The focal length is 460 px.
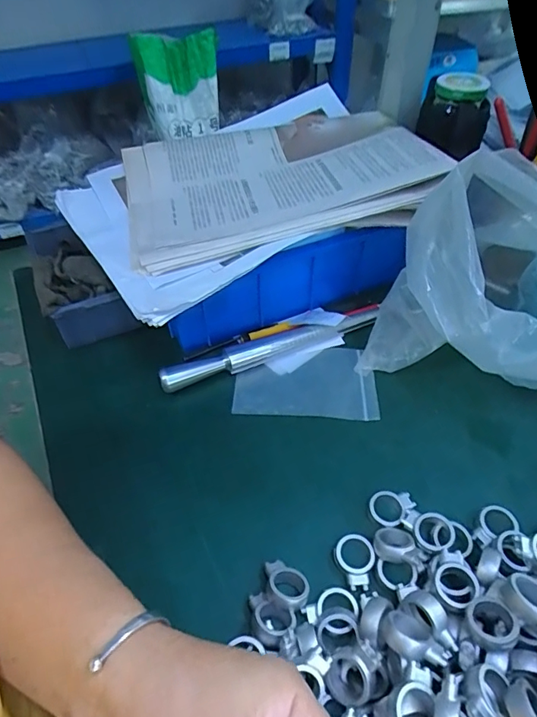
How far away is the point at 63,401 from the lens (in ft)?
1.35

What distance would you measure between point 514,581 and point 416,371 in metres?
0.19

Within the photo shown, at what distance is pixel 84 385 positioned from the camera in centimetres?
42.3

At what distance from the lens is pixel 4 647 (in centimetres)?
21.7

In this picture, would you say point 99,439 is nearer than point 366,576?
No

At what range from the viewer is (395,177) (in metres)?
0.38

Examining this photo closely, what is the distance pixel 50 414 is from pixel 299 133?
36.7 centimetres

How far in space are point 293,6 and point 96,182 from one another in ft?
4.24

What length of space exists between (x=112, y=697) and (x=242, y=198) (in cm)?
36.6

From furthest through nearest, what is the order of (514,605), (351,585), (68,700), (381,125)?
(381,125) > (351,585) > (514,605) > (68,700)

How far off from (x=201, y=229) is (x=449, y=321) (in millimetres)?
214

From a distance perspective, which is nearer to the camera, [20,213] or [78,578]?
[78,578]

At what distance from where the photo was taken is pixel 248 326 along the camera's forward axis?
443mm

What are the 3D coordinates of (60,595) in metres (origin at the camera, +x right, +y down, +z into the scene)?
(-0.097, 0.110, 0.214)

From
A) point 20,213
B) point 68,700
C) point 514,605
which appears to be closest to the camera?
point 68,700

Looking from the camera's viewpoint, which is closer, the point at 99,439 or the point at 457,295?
the point at 457,295

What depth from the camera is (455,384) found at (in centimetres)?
40.4

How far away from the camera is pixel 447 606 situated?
265mm

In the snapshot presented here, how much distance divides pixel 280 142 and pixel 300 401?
270mm

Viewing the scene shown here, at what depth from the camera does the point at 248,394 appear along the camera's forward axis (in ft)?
1.32

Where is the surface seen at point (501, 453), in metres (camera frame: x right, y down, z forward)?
(0.185, 0.075, 0.363)

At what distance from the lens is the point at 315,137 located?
471 mm

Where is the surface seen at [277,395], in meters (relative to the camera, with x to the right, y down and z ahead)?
(0.008, 0.032, 0.406)
